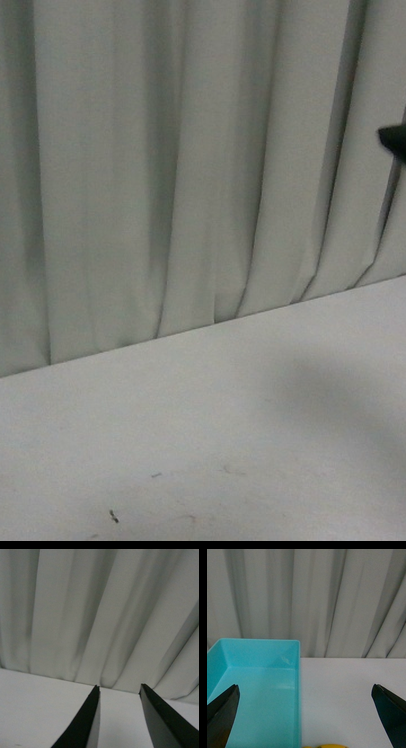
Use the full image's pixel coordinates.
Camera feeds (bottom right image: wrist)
the turquoise bin at (257, 673) distance along gripper axis: 32 cm
fingertip-to-turquoise bin at (257, 673) lateral offset: left by 10 cm
